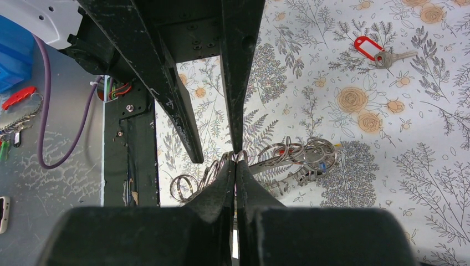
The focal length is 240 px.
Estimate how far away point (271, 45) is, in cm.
40.7
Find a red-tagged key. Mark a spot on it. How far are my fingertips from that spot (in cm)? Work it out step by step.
Where the fingertips would meet: at (235, 165), depth ≈ 14.9 cm
Red-tagged key: at (366, 45), depth ≈ 35.1 cm
Ahead = object depth - fingertip depth = 35.1 - 14.9 = 20.2 cm
Right of the fingertips ≈ 19.2 cm
Down from the fingertips ≈ -15.1 cm
Straight-line distance = sqrt(ahead^2 + right^2 + down^2) = sqrt(20.2^2 + 19.2^2 + (-15.1)^2) = 31.7 cm
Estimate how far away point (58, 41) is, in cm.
34.7
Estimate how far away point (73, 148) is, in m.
0.498
